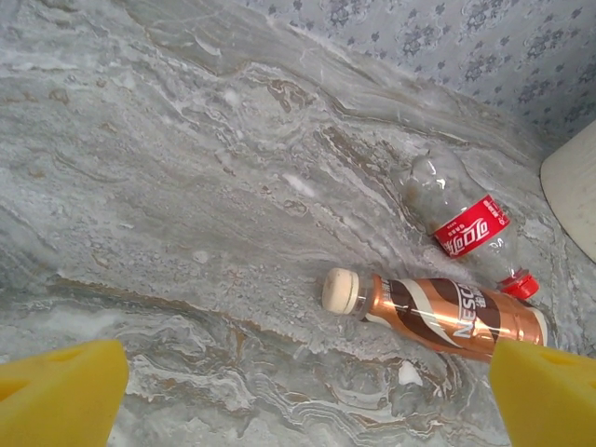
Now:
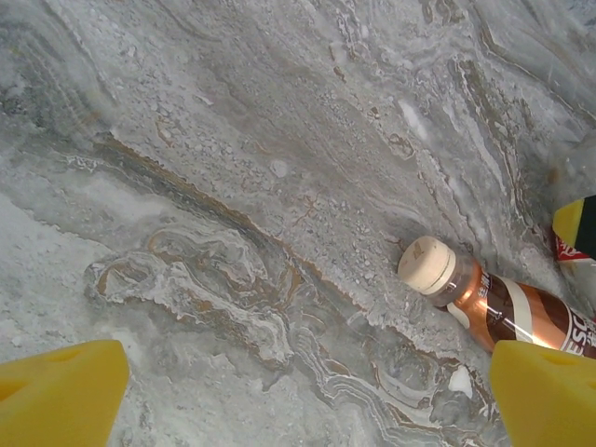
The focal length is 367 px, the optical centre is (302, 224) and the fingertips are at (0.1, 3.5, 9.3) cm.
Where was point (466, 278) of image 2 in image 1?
[371, 290]
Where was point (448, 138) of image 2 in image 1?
[332, 188]
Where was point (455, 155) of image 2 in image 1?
[342, 199]
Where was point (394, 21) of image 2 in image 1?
[261, 120]
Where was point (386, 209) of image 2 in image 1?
[297, 258]
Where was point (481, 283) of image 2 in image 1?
[383, 289]
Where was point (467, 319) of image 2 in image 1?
[386, 321]
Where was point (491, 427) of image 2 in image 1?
[448, 404]
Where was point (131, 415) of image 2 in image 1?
out of view
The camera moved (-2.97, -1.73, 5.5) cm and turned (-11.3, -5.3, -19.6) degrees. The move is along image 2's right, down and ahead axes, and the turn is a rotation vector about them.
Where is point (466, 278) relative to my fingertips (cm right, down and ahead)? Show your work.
Same point in image 1: (371, 290)
Lens distortion: small
Corrected for the turn = (371, 290) rotated by (11.3, 5.3, 19.6) degrees = (390, 244)
Disparity in x = 390 - 466 = -76 px
Pixels from centre = 390 - 302 = 88 px
Depth = (focal length * move right - pixels from centre * move ahead) / disparity = (367 * (-2.97) - 88 * 5.5) / (-76) = (-1089.99 - 484) / (-76) = -1573.99 / (-76) = 20.7 cm
Right of the camera: about 9.4 cm
Down from the camera: about 3.1 cm
From the fingertips = (right, down, depth) - fingertips = (9.4, 3.1, 20.7) - (0.1, 3.5, 9.3) = (9.3, -0.4, 11.4) cm
Between the fingers? no
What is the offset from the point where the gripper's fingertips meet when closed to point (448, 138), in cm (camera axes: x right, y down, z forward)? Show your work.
Same point in image 1: (332, 188)
Lens distortion: small
Corrected for the turn = (332, 188) rotated by (11.3, 5.3, 19.6) degrees = (391, 132)
Disparity in x = 391 - 448 = -57 px
Pixels from centre = 391 - 302 = 89 px
Depth = (focal length * move right - pixels from centre * move ahead) / disparity = (367 * (-2.97) - 89 * 5.5) / (-57) = (-1089.99 - 489.5) / (-57) = -1579.49 / (-57) = 27.7 cm
Right of the camera = (x - centre x) * depth / focal length = (448 - 302) * 27.7 / 367 = 11.0 cm
Down from the camera = (y - centre y) * depth / focal length = (138 - 224) * 27.7 / 367 = -6.5 cm
From the fingertips = (right, down, depth) - fingertips = (11.0, -6.5, 27.7) - (0.1, 3.5, 9.3) = (10.9, -10.0, 18.4) cm
Between the fingers? no
